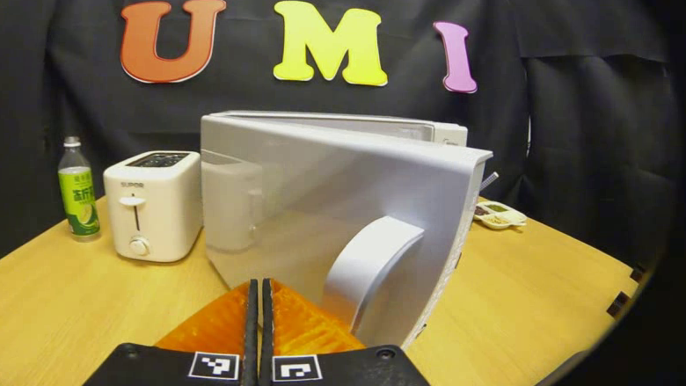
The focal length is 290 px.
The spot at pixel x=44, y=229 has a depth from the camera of 435 millimeters.
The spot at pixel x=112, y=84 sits 482 millimeters from the camera.
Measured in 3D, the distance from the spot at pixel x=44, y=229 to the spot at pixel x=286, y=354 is 853 millimeters.
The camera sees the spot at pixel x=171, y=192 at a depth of 317 millimeters.
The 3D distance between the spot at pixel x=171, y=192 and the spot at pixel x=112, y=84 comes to 496 millimeters.
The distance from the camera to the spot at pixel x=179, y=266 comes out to 340 millimeters.
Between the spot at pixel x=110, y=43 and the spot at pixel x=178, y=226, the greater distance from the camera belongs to the spot at pixel x=110, y=43.
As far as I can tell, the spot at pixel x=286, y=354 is 85 millimeters from the camera.
